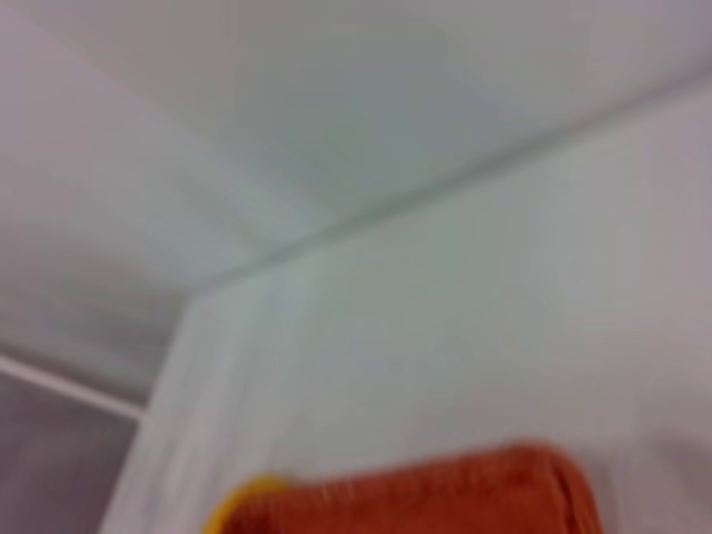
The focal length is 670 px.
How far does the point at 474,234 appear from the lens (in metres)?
0.536

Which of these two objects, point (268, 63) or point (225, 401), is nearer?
point (268, 63)

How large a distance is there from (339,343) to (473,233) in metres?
0.161

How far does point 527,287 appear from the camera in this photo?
1.539 ft

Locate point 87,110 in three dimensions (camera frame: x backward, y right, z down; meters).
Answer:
(-0.567, -0.230, -0.132)

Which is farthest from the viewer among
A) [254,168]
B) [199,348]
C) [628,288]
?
[199,348]

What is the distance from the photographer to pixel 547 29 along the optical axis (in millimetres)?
405

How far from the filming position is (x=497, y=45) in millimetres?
422

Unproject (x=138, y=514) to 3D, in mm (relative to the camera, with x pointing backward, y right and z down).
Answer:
(-740, -245, 268)

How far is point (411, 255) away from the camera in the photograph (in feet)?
1.932

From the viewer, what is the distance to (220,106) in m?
0.529

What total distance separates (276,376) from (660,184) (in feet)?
1.296

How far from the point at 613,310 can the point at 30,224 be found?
632 millimetres

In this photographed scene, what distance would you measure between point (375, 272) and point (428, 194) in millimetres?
94

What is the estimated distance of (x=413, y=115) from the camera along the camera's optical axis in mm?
491

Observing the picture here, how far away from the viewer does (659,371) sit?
1.205ft

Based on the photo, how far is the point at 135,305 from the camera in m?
0.910

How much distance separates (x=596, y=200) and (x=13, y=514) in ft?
3.599

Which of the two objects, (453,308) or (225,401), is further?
(225,401)

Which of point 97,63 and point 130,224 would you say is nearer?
point 97,63

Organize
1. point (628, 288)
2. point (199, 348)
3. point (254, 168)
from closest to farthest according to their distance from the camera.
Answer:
point (628, 288) → point (254, 168) → point (199, 348)

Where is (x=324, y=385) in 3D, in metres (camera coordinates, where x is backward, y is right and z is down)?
(-0.594, -0.035, 0.103)

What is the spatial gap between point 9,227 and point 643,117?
2.200ft
